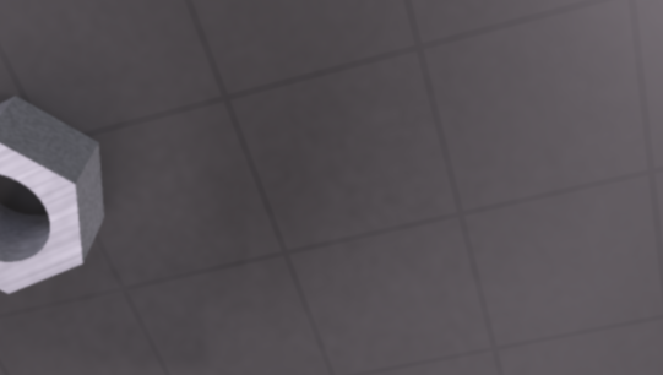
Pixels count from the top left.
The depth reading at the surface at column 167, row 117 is 131 mm.
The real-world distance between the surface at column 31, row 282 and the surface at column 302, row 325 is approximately 49 mm.
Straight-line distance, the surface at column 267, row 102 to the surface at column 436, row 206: 34 mm.
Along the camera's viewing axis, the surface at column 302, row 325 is 153 mm out.
